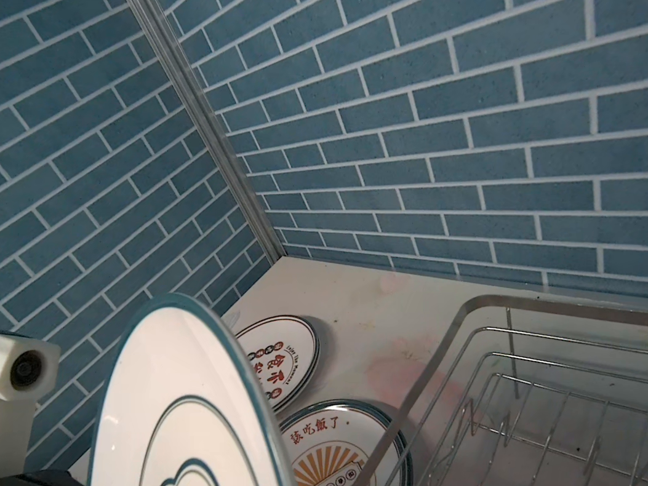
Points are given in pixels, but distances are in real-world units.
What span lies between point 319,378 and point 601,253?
373mm

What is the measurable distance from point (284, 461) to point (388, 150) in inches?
22.26

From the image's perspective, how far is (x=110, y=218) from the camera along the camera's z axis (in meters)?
0.723

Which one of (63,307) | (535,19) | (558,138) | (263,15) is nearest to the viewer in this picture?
(535,19)

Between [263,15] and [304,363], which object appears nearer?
[304,363]

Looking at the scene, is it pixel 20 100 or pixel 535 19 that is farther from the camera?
pixel 20 100

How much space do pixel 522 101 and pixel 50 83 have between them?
667mm

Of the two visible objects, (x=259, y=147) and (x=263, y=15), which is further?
(x=259, y=147)

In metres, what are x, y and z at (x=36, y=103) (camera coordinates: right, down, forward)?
(-0.445, -0.197, 0.648)

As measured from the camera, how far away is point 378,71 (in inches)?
21.95

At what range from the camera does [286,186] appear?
0.819m

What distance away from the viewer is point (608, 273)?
20.13 inches

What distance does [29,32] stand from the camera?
644 millimetres

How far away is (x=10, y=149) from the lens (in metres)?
0.622

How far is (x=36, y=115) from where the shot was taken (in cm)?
64.7

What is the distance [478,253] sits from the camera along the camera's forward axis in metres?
0.617

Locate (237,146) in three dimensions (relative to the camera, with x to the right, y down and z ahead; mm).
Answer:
(-172, -171, 848)

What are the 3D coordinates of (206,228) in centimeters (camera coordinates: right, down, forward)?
(-24.3, -2.2, 85.4)

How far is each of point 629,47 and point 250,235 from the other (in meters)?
0.699

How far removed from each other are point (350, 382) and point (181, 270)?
442 millimetres

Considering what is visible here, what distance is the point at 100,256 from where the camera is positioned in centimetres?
71.0

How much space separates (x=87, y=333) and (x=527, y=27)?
2.427ft

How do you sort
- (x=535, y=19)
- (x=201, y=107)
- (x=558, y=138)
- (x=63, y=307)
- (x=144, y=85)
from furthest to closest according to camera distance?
(x=201, y=107) → (x=144, y=85) → (x=63, y=307) → (x=558, y=138) → (x=535, y=19)
